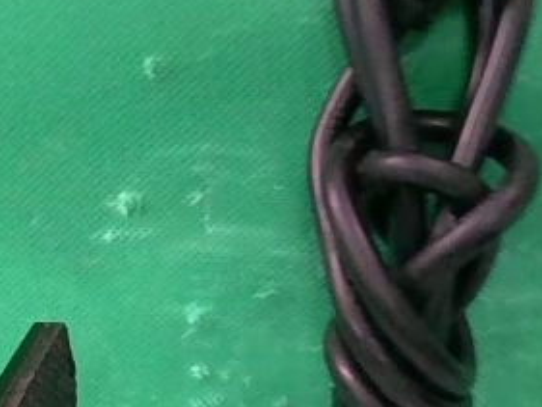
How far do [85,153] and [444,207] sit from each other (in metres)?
0.08

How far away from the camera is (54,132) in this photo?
0.628 ft

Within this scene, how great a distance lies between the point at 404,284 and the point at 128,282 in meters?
0.07

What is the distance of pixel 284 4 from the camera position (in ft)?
0.60

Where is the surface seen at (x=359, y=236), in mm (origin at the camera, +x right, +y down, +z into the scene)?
(17, 7, 160)

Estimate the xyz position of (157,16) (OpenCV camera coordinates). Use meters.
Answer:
(-0.024, -0.039, 0.186)

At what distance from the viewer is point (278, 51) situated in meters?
0.18

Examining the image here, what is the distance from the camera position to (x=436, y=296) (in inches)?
6.45

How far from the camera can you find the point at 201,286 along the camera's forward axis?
19.4 centimetres

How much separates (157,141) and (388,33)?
0.06 meters

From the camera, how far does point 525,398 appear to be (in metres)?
0.19

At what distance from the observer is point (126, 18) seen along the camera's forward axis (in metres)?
0.19

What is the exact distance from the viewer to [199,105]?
18.8 cm

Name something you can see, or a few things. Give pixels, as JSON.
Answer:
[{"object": "power cord", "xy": [411, 280]}]
